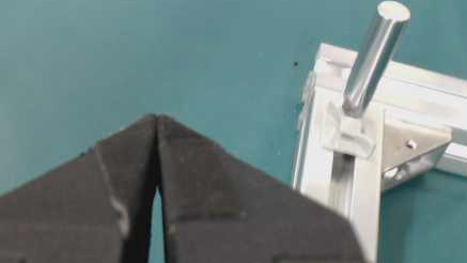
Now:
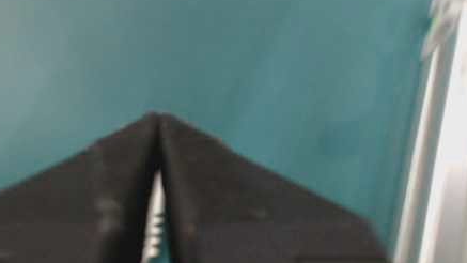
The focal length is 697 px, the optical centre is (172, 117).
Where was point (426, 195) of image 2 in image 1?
hidden
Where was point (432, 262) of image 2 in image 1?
hidden
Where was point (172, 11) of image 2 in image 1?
[93, 97]
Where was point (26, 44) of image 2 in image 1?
out of view
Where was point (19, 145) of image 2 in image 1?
out of view
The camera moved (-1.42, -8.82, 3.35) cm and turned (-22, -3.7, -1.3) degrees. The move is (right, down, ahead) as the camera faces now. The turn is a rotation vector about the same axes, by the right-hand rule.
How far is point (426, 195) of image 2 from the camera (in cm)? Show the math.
Match in image 1: hidden, so can't triangulate
Depth: about 21.2 cm
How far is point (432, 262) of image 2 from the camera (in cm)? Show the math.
Match in image 1: hidden, so can't triangulate
Depth: about 20.3 cm
